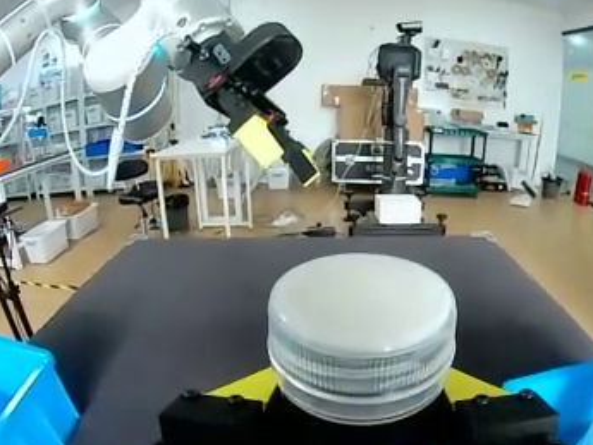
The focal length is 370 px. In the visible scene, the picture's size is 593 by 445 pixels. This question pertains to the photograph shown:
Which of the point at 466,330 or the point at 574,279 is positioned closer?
the point at 466,330

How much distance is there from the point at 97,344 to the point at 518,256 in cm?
252.2

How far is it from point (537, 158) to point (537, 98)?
0.840 metres

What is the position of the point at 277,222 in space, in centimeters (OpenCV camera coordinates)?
(-16.0, -0.1, 305.7)

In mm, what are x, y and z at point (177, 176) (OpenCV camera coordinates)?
(-1455, -559, 4243)

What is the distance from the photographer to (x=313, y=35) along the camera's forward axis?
392.1cm

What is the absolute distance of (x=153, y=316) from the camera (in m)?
0.418

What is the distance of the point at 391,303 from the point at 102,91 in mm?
470

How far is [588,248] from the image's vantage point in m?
2.175

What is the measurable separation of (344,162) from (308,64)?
54.91 inches

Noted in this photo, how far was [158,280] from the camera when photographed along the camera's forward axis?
506 millimetres

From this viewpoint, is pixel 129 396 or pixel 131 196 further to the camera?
pixel 131 196

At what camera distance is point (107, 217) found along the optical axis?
3.305 m

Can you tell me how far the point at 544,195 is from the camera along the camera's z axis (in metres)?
3.573

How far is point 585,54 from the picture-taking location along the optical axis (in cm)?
316.8

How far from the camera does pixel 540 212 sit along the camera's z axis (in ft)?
9.986

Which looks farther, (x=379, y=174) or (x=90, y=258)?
(x=379, y=174)

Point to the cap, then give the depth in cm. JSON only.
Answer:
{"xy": [363, 334], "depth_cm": 7.0}
